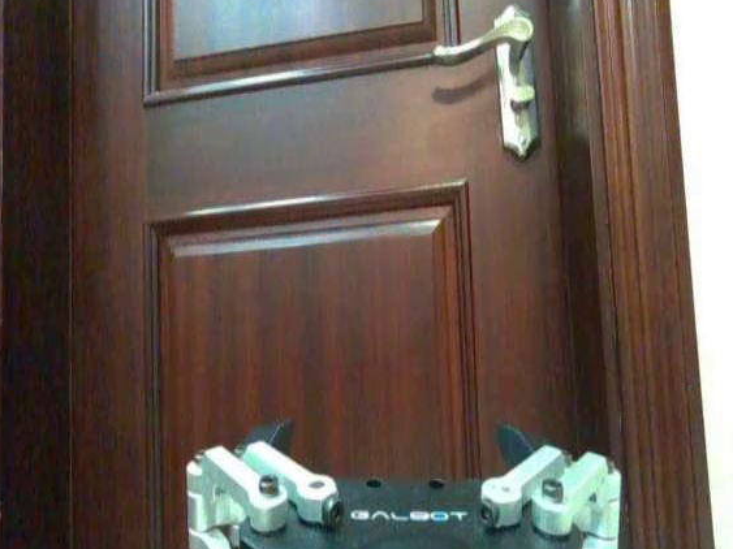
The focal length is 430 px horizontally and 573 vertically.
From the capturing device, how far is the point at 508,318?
53.7cm

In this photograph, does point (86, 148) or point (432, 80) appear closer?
point (432, 80)

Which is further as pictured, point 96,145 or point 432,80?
point 96,145

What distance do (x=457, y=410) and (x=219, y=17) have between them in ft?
1.770

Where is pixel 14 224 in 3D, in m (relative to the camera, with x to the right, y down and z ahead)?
(-0.459, -0.049, 0.562)

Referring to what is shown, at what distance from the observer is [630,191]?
0.428 meters

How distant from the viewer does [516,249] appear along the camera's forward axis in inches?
21.36

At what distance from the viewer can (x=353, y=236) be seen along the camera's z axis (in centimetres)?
57.9

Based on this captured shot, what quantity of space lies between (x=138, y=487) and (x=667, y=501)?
2.111 ft

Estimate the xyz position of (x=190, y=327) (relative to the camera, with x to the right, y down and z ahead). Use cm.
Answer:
(-24.8, 5.6, 60.4)

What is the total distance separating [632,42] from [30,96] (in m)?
0.756

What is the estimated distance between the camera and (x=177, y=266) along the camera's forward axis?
615 millimetres

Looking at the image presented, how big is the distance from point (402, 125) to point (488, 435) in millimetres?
325

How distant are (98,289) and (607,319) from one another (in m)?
0.673

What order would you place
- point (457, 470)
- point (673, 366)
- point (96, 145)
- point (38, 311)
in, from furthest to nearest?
1. point (96, 145)
2. point (38, 311)
3. point (457, 470)
4. point (673, 366)

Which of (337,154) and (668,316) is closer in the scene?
(668,316)

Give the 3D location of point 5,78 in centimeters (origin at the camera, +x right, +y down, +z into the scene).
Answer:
(-47.1, -19.2, 56.8)

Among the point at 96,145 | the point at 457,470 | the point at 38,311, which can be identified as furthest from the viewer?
the point at 96,145

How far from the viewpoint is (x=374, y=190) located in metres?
0.578

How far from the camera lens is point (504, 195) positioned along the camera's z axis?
0.550m

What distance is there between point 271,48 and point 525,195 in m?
0.386

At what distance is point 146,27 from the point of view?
65.2 cm

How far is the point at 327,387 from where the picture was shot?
0.567m
